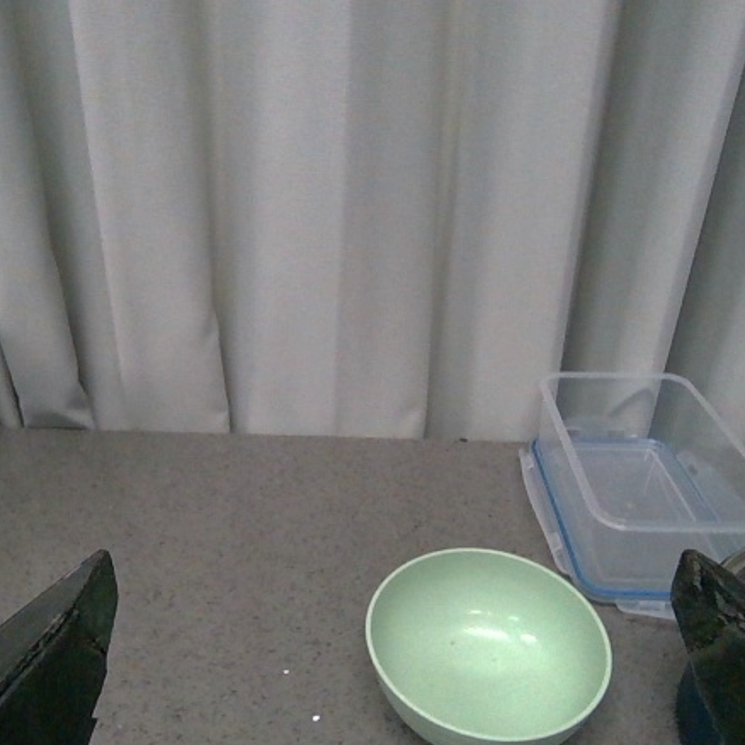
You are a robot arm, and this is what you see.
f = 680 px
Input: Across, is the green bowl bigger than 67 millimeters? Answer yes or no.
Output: Yes.
